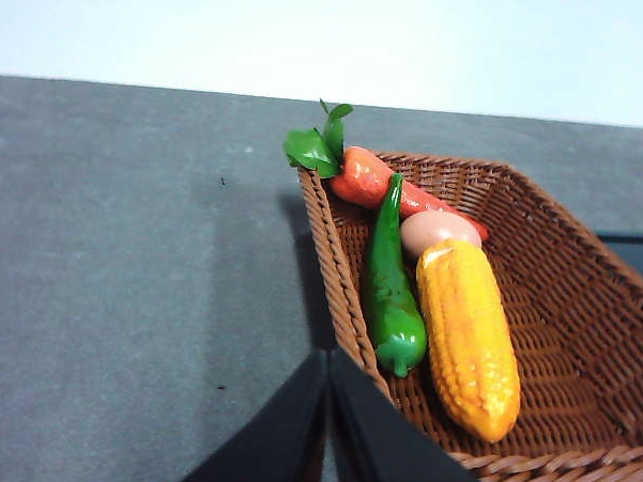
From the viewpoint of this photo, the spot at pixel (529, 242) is 14.9 in away.
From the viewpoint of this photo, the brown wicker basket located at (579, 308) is 12.5 in away.
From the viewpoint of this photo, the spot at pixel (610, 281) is 12.0 in away.
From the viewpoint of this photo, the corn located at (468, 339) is 9.6 in away.
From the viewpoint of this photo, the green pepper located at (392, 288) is 11.5 in away.
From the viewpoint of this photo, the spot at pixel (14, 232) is 14.4 in away.
